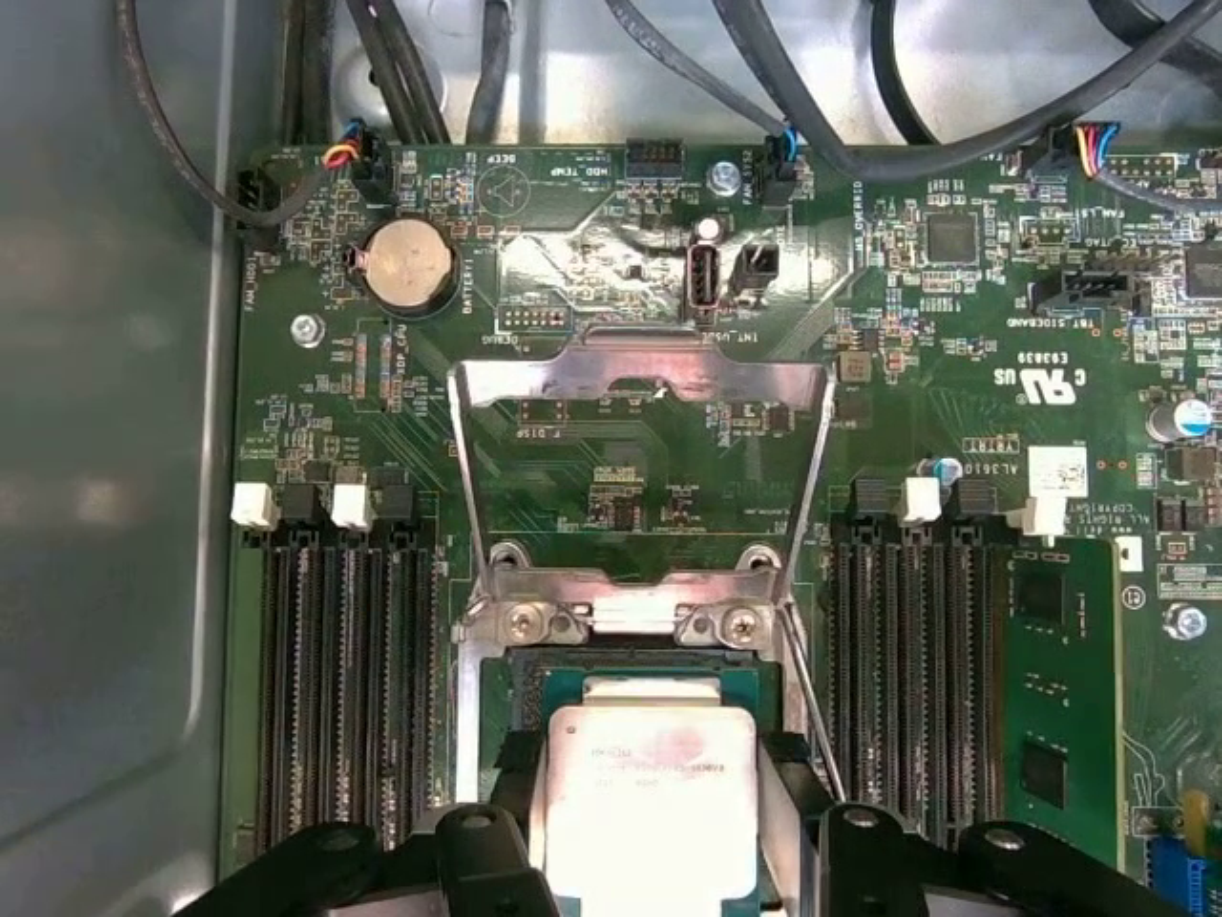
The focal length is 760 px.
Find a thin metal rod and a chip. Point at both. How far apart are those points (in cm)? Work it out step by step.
Thin metal rod: pixel (787, 610), depth: about 16.4 cm
Chip: pixel (948, 230), depth: about 17.0 cm
Gap in the image plane: about 9.3 cm
Depth gap = 17.0 - 16.4 = 0.6 cm
Total distance = sqrt(gap in the image plane^2 + depth gap^2) = sqrt(9.3^2 + 0.6^2) = 9.3 cm
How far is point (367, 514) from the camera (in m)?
0.15
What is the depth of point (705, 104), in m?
0.19
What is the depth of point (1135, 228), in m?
0.17
